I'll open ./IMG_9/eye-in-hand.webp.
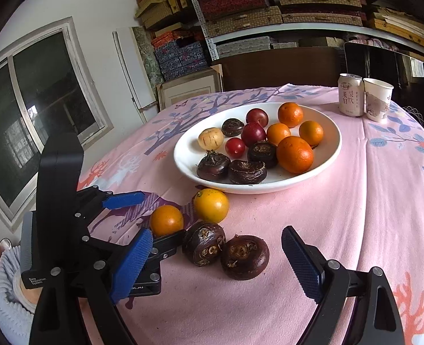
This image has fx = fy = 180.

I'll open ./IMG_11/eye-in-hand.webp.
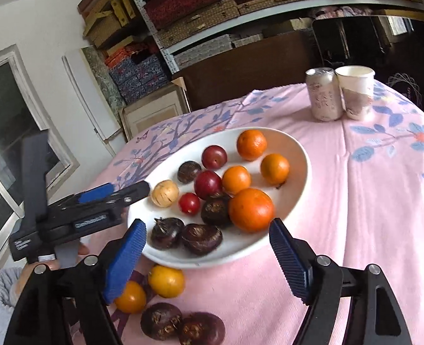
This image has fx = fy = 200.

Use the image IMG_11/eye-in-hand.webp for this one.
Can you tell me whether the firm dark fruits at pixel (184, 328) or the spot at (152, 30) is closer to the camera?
The firm dark fruits at pixel (184, 328).
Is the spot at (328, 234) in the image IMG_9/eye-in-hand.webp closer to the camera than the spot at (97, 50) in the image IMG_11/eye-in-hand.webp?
Yes.
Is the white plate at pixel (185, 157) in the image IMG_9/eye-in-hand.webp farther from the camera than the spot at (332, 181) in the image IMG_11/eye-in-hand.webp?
Yes.
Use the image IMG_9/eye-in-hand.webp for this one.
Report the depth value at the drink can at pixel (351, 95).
25.1 centimeters.
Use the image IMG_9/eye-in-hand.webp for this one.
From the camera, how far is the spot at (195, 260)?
13.4 centimeters.
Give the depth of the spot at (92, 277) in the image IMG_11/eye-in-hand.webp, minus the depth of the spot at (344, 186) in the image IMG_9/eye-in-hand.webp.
-10.0 centimeters.
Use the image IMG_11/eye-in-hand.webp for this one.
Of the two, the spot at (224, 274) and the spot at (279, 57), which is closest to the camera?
The spot at (224, 274).
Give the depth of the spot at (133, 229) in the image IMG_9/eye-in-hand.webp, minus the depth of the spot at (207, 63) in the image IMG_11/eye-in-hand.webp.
-85.2 centimeters.
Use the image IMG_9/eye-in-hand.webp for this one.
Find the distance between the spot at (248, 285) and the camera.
12.1 centimeters.
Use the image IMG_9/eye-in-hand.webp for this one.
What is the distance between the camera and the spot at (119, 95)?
122.1 centimeters.
